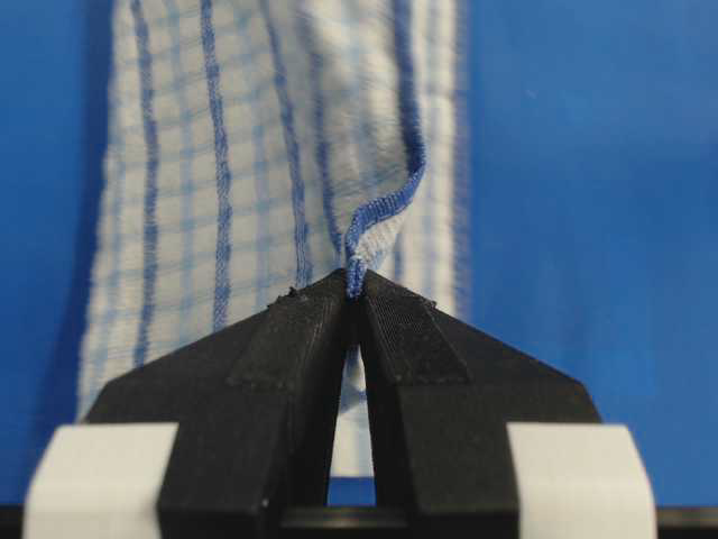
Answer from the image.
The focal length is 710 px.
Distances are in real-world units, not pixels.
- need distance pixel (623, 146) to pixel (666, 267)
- 5.8 cm
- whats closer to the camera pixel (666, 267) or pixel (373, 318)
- Pixel (373, 318)
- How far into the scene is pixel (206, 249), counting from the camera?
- 24.5 cm
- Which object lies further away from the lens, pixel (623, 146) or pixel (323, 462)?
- Pixel (623, 146)
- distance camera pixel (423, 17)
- 29.6 cm
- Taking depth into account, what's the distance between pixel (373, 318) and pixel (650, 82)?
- 26.8 cm
